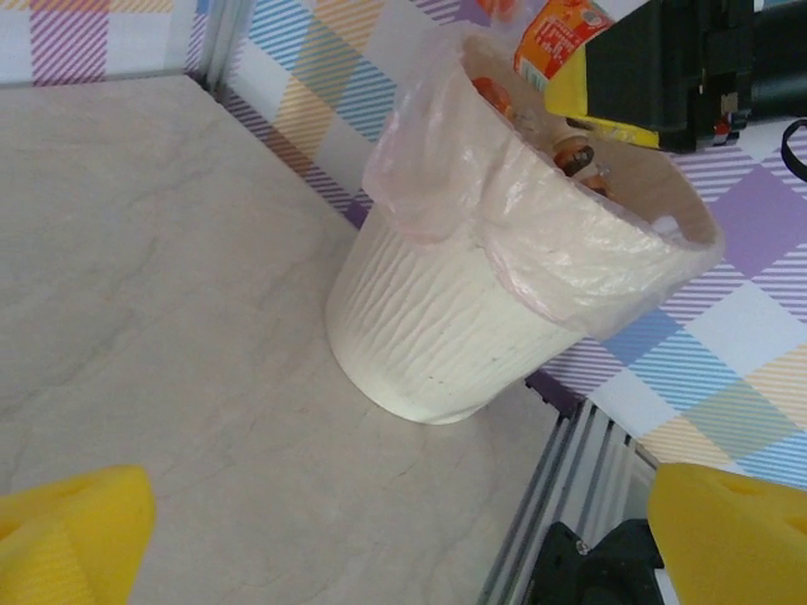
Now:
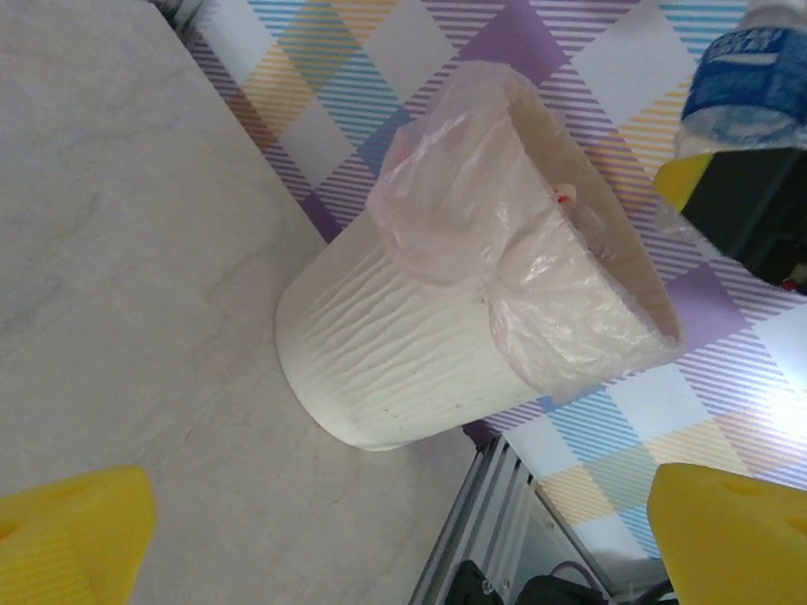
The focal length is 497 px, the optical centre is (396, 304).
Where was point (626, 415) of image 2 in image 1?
[714, 351]
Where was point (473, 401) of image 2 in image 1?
[507, 351]
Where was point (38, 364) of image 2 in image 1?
[120, 379]
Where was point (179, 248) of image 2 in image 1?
[229, 270]
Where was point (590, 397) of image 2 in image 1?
[670, 340]
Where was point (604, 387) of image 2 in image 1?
[681, 326]
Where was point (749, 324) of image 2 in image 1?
out of view
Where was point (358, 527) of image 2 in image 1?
[430, 495]
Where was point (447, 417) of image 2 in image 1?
[490, 374]
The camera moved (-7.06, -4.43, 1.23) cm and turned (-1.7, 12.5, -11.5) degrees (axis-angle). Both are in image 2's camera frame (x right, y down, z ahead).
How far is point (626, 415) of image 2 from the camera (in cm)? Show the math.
Same point in image 1: (714, 351)
Lens distortion: small
Without the rotation = (714, 351) rotated by (1.7, -12.5, 11.5) degrees = (566, 378)
Disparity in x = 566 − 626 = -60 px
Pixels from centre = 566 − 396 = 170 px
Depth = (focal length × move right − pixels from centre × move ahead) / disparity = (497 × (-7.06) − 170 × 1.23) / (-60) = (-3508.82 − 209.1) / (-60) = -3717.92 / (-60) = 62.0 cm
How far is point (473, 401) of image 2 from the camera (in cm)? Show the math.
Same point in image 1: (507, 351)
Lens distortion: small
Without the rotation = (507, 351) rotated by (1.7, -12.5, 11.5) degrees = (388, 345)
Disparity in x = 388 − 473 = -85 px
Pixels from centre = 388 − 396 = -8 px
Depth = (focal length × move right − pixels from centre × move ahead) / disparity = (497 × (-7.06) − (-8) × 1.23) / (-85) = (-3508.82 − (-9.84)) / (-85) = -3498.98 / (-85) = 41.2 cm
